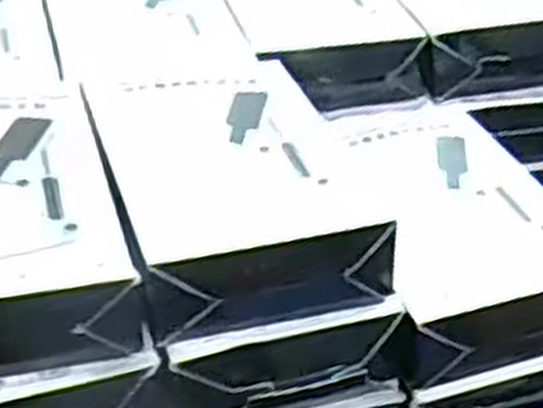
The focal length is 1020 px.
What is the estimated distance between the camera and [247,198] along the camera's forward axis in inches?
11.57

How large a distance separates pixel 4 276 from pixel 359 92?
0.588ft

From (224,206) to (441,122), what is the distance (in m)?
0.125

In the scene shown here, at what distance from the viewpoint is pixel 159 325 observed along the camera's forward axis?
0.285m

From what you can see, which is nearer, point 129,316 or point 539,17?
point 129,316

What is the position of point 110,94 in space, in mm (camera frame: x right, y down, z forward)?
(-53, -36, 348)

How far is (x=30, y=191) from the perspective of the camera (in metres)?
0.302

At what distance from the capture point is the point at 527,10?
0.405 m

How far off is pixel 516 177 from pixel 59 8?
0.635 feet

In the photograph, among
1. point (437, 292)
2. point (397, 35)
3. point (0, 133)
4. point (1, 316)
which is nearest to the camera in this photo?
point (1, 316)

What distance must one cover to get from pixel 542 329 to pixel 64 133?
161mm

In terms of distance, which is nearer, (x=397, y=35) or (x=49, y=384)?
(x=49, y=384)

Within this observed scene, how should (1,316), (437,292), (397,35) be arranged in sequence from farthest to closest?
1. (397,35)
2. (437,292)
3. (1,316)

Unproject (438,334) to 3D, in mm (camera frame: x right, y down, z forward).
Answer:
(49, 38, 292)

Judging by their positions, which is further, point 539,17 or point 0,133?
point 539,17

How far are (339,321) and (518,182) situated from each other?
3.64 inches

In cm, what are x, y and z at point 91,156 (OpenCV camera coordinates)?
(-5.4, -1.4, 31.7)

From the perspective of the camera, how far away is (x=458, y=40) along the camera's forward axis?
0.396 m

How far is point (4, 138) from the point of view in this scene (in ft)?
1.069

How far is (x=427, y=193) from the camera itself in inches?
13.15

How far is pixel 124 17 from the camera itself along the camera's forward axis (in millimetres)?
409

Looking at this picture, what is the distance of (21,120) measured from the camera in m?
0.336
